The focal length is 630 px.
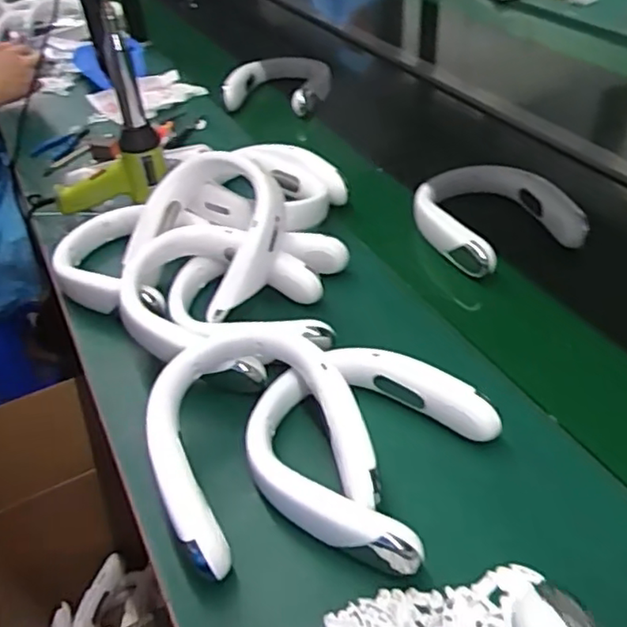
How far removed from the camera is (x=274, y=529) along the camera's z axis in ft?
1.833

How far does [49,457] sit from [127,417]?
40.1 cm

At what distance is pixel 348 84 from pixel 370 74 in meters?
0.079

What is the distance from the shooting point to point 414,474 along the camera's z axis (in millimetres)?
605

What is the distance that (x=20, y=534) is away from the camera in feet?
3.290

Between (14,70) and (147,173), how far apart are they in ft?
1.378

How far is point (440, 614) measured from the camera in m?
0.497

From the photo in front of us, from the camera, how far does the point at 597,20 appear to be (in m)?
1.571

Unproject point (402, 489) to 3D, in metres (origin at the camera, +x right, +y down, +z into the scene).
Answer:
(0.083, 0.164, 0.592)

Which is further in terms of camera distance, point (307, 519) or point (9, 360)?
point (9, 360)

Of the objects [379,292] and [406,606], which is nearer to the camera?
[406,606]

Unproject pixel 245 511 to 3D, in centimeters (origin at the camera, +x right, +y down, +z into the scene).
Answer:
(-6.2, 17.9, 57.2)

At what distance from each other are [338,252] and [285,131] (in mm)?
517

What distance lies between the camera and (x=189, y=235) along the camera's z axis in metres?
0.746

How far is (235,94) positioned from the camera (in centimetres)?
121.5

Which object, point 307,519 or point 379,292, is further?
point 379,292

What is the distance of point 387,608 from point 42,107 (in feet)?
3.738

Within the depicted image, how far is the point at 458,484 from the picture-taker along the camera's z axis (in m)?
0.597

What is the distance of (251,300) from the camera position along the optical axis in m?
0.742

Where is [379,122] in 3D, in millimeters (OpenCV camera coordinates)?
(215, -627, 2051)

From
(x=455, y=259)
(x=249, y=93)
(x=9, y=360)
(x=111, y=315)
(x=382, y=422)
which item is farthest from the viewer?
(x=9, y=360)

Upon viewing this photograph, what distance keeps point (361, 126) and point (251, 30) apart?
45.9cm

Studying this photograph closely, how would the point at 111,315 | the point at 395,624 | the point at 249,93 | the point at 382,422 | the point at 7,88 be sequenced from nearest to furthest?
1. the point at 395,624
2. the point at 382,422
3. the point at 111,315
4. the point at 7,88
5. the point at 249,93
